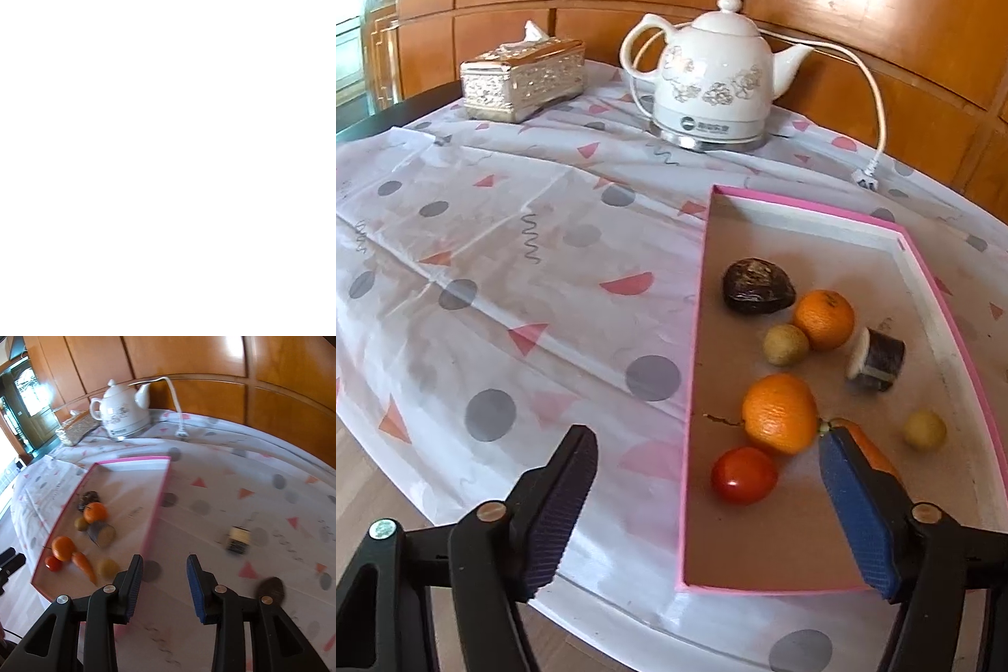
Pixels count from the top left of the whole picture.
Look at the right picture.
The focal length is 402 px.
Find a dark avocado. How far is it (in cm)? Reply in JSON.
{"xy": [757, 285], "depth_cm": 25.0}
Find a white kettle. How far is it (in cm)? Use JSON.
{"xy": [711, 80], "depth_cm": 38.3}
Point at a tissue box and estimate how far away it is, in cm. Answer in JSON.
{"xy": [521, 80], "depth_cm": 41.9}
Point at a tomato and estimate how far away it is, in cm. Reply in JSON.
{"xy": [744, 475], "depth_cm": 16.4}
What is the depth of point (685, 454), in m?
0.161
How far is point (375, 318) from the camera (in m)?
0.209
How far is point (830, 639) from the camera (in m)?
0.139
